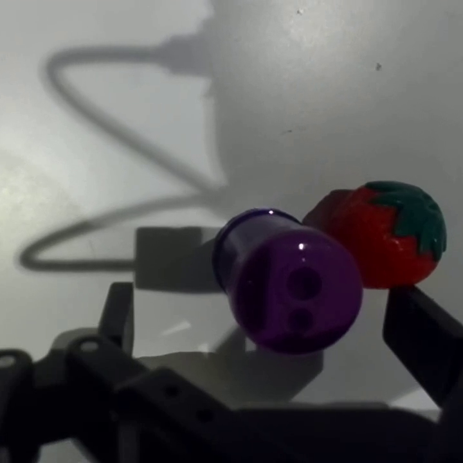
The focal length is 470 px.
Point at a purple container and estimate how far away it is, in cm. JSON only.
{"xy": [289, 278], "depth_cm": 15.6}
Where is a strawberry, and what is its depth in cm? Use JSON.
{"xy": [386, 220], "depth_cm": 17.2}
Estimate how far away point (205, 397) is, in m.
0.09
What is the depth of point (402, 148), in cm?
20.7
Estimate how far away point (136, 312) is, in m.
0.22
